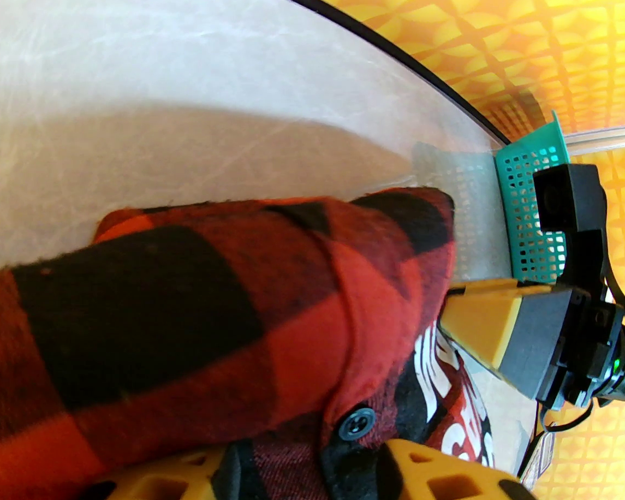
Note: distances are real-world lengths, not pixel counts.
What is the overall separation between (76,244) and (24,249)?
1.7 cm

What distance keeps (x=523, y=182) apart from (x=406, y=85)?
0.23 m

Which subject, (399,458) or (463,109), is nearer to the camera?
(399,458)

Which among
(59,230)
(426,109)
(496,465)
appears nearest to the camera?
(59,230)

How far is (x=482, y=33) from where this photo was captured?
0.24 meters

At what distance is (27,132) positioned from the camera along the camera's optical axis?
7.8 cm

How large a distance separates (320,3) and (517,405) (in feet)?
1.74

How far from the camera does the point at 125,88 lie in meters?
0.10

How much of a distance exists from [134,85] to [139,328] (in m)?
0.09

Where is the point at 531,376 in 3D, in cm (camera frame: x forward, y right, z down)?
(15.6, 11.7, 6.5)

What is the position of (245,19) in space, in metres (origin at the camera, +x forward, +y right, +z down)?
(0.147, -0.031, -0.112)

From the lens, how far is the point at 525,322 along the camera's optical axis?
15.4 centimetres

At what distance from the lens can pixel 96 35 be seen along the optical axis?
9.4 cm

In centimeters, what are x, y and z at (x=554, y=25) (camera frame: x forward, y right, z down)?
(20.8, 21.3, -19.9)

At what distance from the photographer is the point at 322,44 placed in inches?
7.37

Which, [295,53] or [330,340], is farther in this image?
[295,53]

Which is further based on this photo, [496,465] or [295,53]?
[496,465]

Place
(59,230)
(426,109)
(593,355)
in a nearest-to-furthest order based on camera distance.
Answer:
(59,230)
(593,355)
(426,109)

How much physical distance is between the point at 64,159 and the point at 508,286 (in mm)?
206

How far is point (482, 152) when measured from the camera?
38.6 cm

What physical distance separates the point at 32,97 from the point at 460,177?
0.32 m

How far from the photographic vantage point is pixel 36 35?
0.250 feet

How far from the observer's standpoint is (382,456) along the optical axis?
0.272ft
